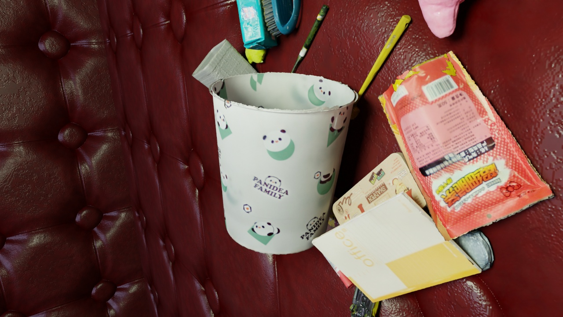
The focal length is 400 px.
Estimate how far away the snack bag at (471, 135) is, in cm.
49.3
